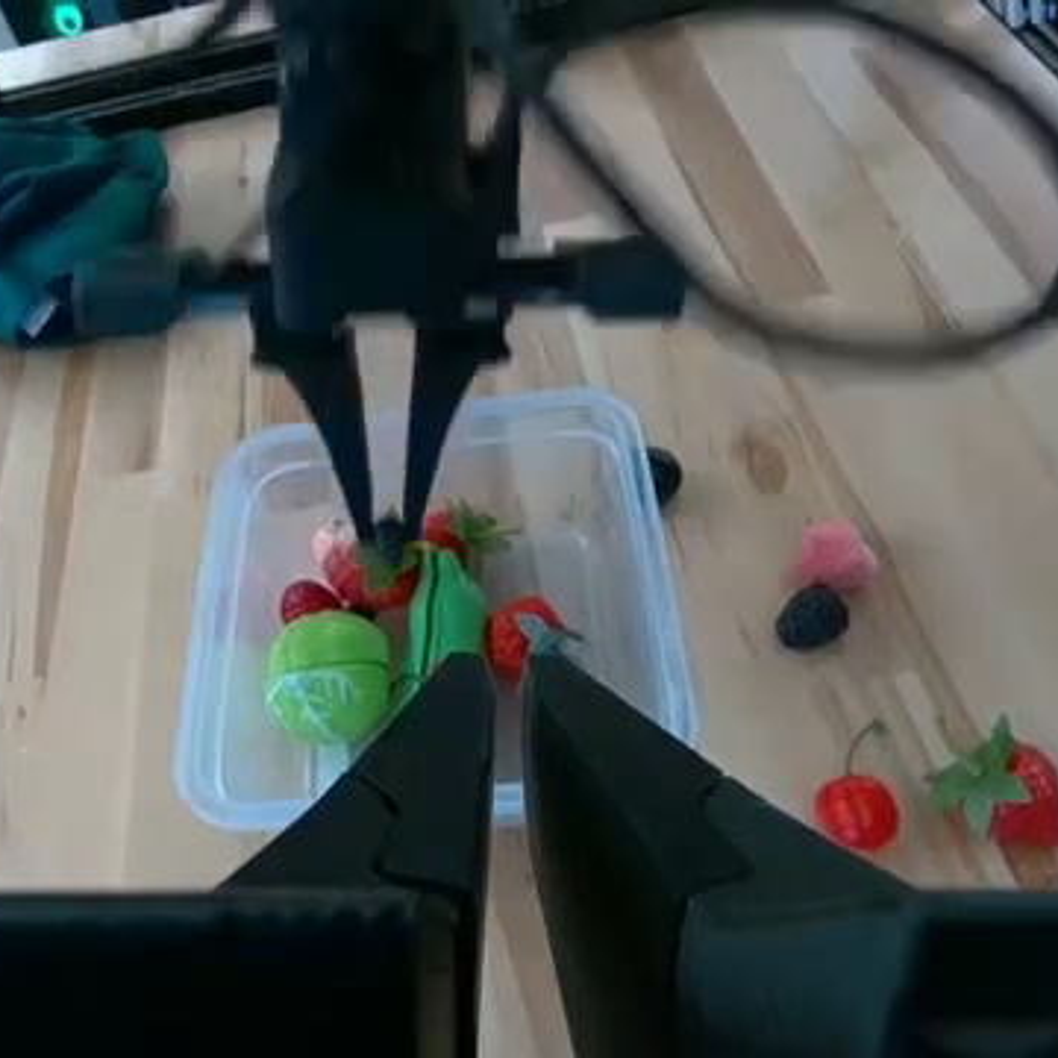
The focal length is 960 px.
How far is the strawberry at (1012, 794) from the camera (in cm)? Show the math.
Actual span ≈ 3.3 cm
Opposite edges: (974, 832), (1047, 760)
Span in the image = √((1047 − 974)² + (832 − 760)²) = 103 px
Depth = focal length × actual span / span in the image = 960 × 3.3 / 103 = 30.8 cm
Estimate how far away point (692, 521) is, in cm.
40.3
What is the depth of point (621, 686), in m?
0.367
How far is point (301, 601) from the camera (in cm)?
39.3
